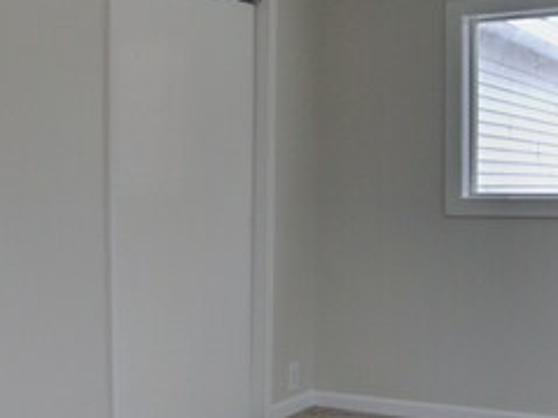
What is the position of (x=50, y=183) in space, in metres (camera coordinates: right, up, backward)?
(-0.80, 0.09, -3.62)

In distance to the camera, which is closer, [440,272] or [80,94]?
[80,94]

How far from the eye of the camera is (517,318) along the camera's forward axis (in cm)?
504

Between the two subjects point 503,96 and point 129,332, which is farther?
point 503,96

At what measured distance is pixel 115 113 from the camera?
12.9 feet

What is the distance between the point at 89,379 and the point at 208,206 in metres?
1.17

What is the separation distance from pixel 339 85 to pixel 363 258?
91 centimetres

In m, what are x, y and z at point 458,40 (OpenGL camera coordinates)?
(0.88, 0.83, -5.15)

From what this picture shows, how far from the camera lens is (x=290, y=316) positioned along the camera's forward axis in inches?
209

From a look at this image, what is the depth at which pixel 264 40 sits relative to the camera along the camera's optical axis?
5.03 meters

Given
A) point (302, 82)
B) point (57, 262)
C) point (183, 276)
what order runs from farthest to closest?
point (302, 82) > point (183, 276) > point (57, 262)

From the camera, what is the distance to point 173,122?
446 cm

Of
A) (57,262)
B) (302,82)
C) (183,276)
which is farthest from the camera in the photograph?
(302,82)

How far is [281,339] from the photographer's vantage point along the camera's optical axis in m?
5.21

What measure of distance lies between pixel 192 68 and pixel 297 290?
4.54 ft

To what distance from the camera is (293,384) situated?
532 centimetres

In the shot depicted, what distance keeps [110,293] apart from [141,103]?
0.84m

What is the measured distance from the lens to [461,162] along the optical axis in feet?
16.9

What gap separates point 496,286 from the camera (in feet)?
16.7

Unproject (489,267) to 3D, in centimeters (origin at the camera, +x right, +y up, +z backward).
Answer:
(101, -28, -509)

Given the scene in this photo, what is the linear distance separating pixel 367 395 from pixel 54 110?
2524 millimetres

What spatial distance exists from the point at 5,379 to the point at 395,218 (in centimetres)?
245
